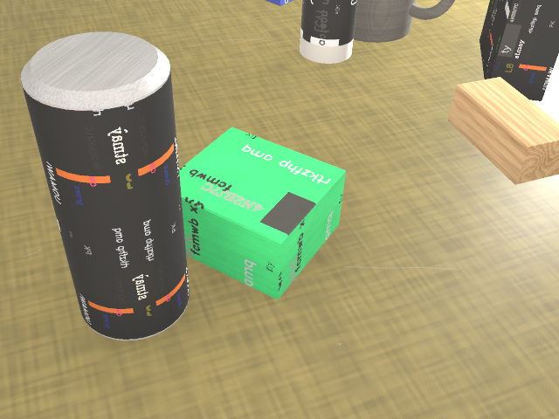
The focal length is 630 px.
* **estimated 3D distance, the block at column 507, row 129 to the box at column 258, row 209:** 18.2 cm
* **real length of the can:** 13.7 cm
* **the can width:** 5.1 cm
* **camera-to-box at column 258, row 209 distance:** 31.2 cm
